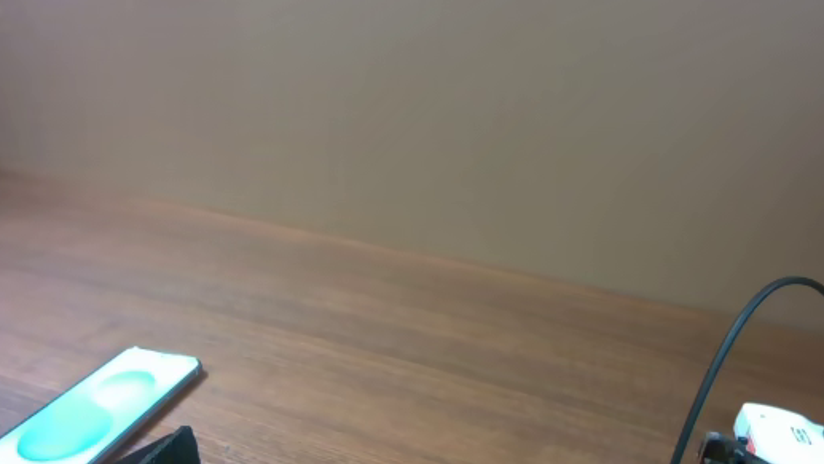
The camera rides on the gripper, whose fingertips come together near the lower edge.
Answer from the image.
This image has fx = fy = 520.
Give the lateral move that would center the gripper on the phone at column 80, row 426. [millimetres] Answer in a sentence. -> The horizontal offset in the image from the tool tip to the phone at column 80, row 426 is 239 mm to the left.
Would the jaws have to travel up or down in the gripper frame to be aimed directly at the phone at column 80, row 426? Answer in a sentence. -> In the gripper's own frame, the vertical direction toward the phone at column 80, row 426 is down.
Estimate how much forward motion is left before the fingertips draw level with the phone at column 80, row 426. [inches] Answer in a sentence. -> The fingertips would draw even with the phone at column 80, row 426 after a forward move of 7.3 in.
